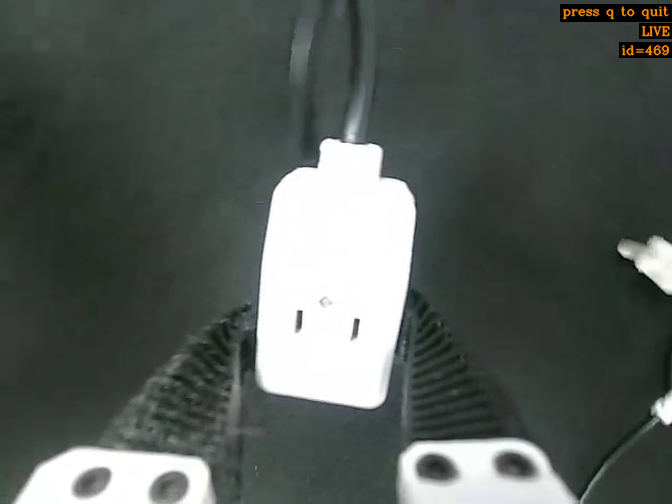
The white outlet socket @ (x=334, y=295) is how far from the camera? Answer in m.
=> I'd say 0.121 m.
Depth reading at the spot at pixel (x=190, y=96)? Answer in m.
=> 0.201 m.
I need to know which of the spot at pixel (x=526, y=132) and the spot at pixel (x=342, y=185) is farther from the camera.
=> I think the spot at pixel (x=526, y=132).
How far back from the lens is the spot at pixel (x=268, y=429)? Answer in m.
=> Its depth is about 0.213 m.
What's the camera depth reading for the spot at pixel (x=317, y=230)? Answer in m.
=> 0.120 m or so.
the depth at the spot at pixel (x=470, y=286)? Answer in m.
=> Close to 0.210 m.
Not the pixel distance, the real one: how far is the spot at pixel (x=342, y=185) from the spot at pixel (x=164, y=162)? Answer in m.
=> Around 0.112 m.
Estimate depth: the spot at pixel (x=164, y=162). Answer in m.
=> Somewhere near 0.203 m.
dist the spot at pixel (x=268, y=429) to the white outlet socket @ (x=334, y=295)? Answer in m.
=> Looks like 0.119 m.
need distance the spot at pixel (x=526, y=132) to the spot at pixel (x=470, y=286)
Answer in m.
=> Looks like 0.070 m.
